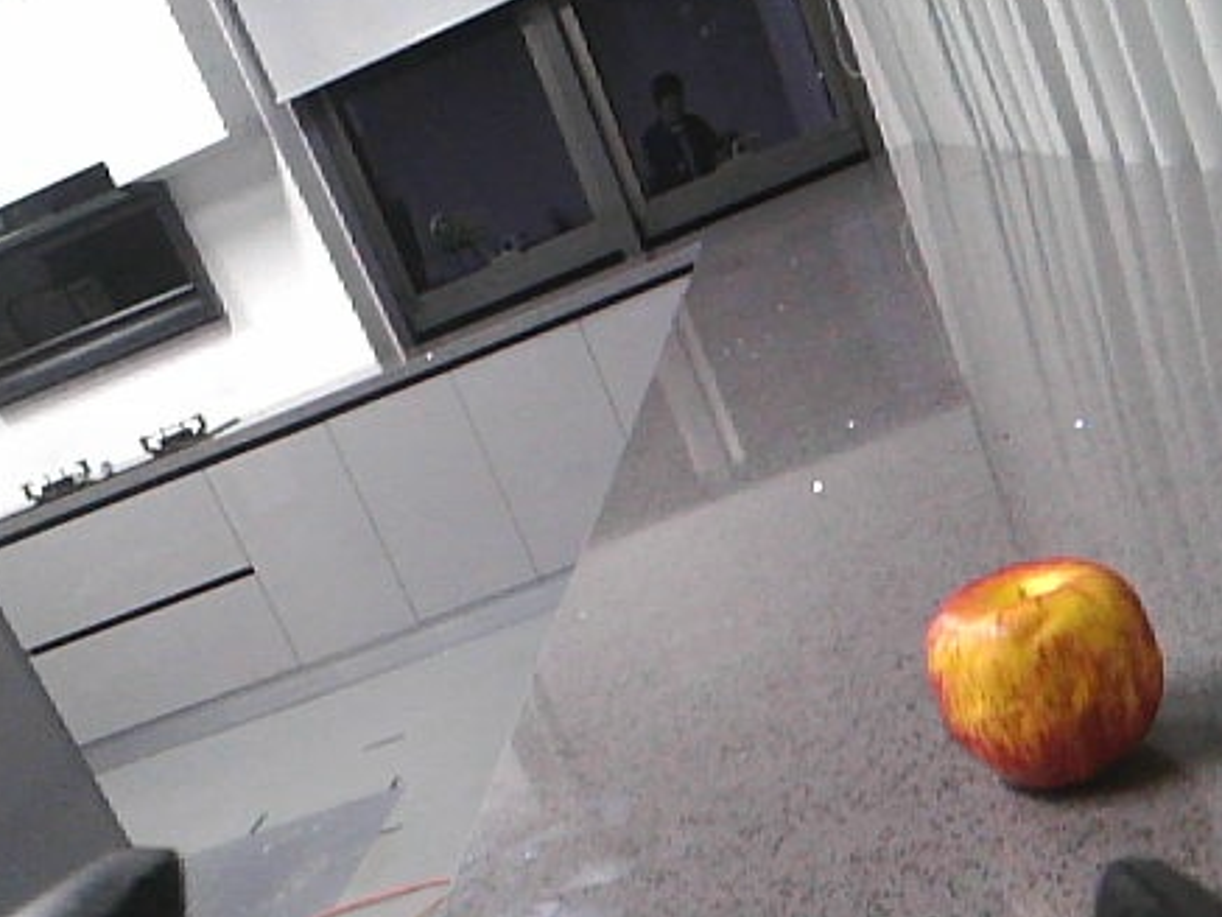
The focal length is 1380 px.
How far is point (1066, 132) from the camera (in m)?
2.093
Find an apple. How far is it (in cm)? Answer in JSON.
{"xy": [1044, 650], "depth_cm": 42.2}
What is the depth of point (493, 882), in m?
0.557
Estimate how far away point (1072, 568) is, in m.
0.448
